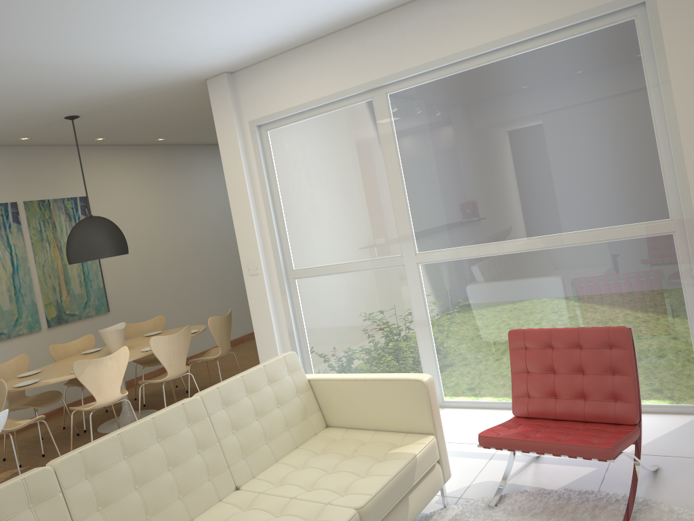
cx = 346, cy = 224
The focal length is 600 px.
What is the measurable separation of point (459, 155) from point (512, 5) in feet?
3.63

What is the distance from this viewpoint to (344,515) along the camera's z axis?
2.52 meters

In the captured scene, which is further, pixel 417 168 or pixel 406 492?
pixel 417 168

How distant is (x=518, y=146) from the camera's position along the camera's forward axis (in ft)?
14.2

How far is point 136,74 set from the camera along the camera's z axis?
513 centimetres

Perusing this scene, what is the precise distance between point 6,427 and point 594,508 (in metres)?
4.64

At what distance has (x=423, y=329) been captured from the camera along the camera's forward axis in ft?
16.1

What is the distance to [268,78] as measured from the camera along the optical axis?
541 cm

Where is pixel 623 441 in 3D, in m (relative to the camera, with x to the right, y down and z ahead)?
(1.33, 1.05, 2.90)

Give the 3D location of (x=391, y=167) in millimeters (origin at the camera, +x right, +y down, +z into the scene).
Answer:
(362, -471, 4890)

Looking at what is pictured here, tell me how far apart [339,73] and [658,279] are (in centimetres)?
286

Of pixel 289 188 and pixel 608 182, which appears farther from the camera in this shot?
pixel 289 188

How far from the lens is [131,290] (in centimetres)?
801

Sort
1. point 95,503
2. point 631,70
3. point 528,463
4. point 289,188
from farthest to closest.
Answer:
point 289,188, point 631,70, point 528,463, point 95,503

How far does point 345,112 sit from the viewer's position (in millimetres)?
5080

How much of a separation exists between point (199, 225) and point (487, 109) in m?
5.84

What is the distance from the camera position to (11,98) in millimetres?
5142

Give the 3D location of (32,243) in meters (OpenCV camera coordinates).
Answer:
(-3.67, 0.21, 6.99)

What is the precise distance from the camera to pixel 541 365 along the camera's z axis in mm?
3476

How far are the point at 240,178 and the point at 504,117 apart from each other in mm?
2504

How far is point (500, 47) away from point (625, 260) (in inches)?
67.2

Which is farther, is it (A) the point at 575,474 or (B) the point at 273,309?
(B) the point at 273,309

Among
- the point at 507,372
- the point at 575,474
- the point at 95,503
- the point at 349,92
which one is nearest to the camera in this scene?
the point at 95,503
